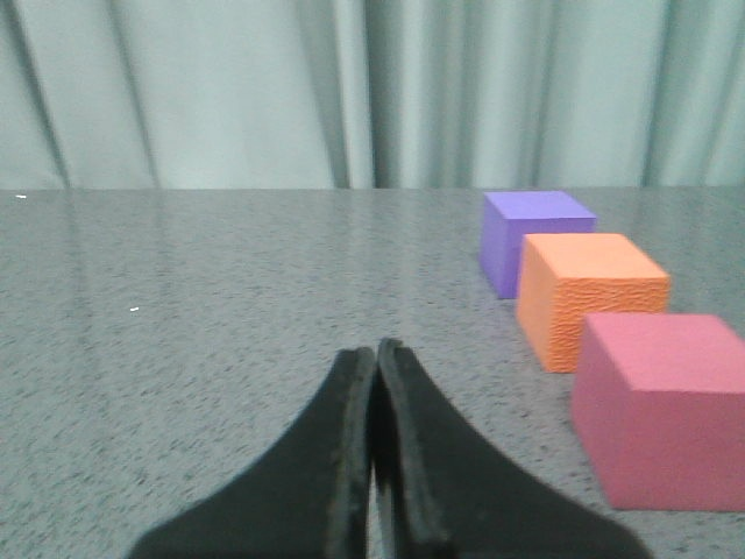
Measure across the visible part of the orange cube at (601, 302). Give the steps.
True span ≈ 8.7 cm
Edge pixels: (517, 302), (666, 302)
Span in pixels = 666 - 517 = 149 px
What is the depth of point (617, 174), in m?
0.653
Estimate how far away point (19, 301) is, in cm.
39.9
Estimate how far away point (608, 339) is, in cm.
24.1
